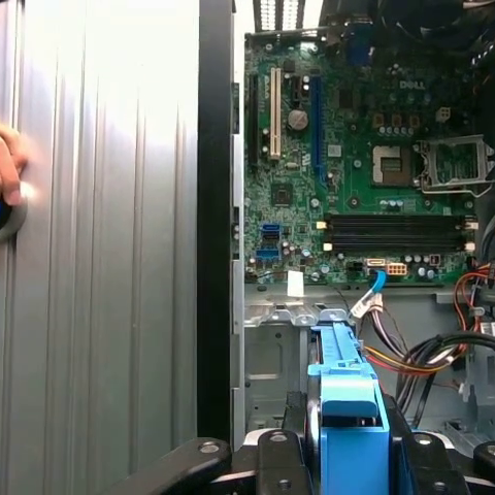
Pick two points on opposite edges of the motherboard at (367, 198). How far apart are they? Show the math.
Actual size: about 22.9 cm
Endpoints: (366, 280), (369, 54)
Apparent size = sqrt((369 - 366)^2 + (280 - 54)^2) = 226 px
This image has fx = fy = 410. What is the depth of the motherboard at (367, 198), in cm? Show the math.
Depth = focal length * actual size / apparent size = 410 * 22.9 / 226 = 41.5 cm
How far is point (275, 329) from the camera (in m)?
0.409
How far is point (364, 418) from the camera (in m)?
0.124
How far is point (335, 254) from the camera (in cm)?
40.3
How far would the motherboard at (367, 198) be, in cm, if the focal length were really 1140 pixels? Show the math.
Depth = focal length * actual size / apparent size = 1140 * 22.9 / 226 = 115.5 cm
